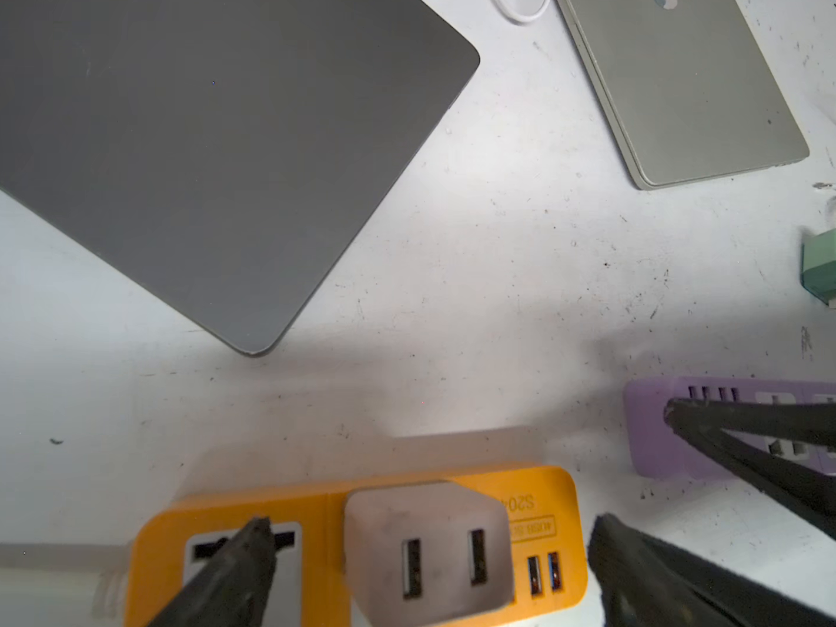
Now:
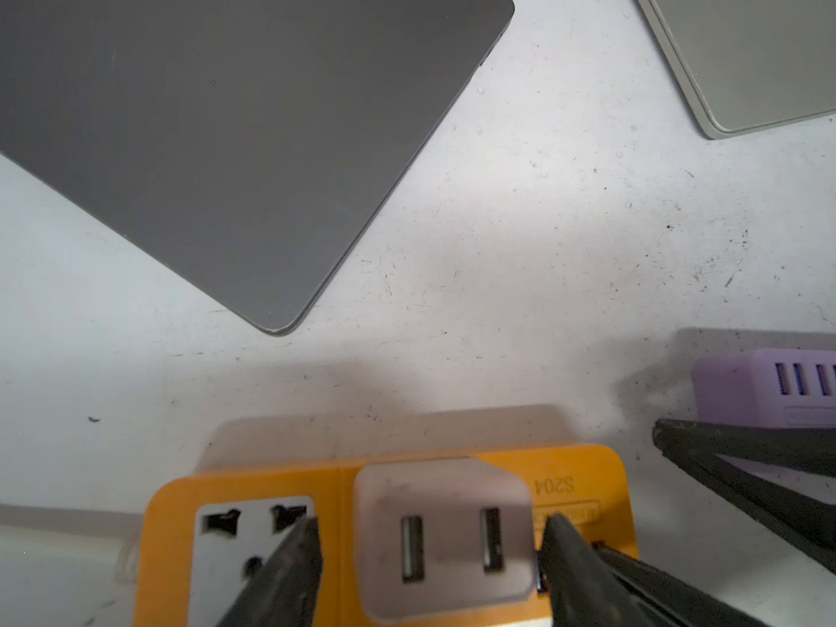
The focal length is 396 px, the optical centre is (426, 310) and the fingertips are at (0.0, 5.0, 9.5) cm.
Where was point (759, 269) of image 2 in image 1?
[677, 303]
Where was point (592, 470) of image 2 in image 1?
[547, 488]
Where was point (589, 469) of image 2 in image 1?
[545, 487]
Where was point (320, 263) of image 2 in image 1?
[298, 287]
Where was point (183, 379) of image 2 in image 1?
[155, 398]
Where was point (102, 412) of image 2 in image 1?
[66, 433]
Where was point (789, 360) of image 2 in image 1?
[698, 384]
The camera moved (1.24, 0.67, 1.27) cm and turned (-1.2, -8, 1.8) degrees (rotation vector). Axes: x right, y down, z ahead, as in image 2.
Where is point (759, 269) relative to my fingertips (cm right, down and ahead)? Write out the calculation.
Match in image 1: (677, 303)
Lens distortion: small, but non-square pixels can throw off triangulation
Depth ≈ 21.9 cm
Right of the camera = (x - centre x) * depth / focal length = (759 - 426) * 21.9 / 396 = 18.4 cm
Down from the camera = (y - centre y) * depth / focal length = (269 - 310) * 21.9 / 396 = -2.3 cm
From the fingertips = (right, down, depth) - fingertips = (18.4, -2.3, 21.9) - (0.0, 5.0, 9.5) = (18.4, -7.3, 12.4) cm
Is that point where the fingertips would close? no
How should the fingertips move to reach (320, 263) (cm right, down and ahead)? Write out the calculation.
Match in image 1: (298, 287)
Lens distortion: small
Without the rotation = (298, 287) rotated by (1.2, 8, -1.8) degrees = (356, 283)
Shift in x = 356 - 320 = 36 px
Pixels from centre = 356 - 426 = -70 px
Depth = (focal length * move right - pixels from centre * move ahead) / shift = (396 * 1.24 - (-70) * 1.27) / 36 = (491.04 - (-88.9)) / 36 = 579.94 / 36 = 16.1 cm
Right of the camera = (x - centre x) * depth / focal length = (320 - 426) * 16.1 / 396 = -4.3 cm
Down from the camera = (y - centre y) * depth / focal length = (263 - 310) * 16.1 / 396 = -1.9 cm
From the fingertips = (right, down, depth) - fingertips = (-4.3, -1.9, 16.1) - (0.0, 5.0, 9.5) = (-4.3, -6.9, 6.6) cm
Is that point where the fingertips would close? no
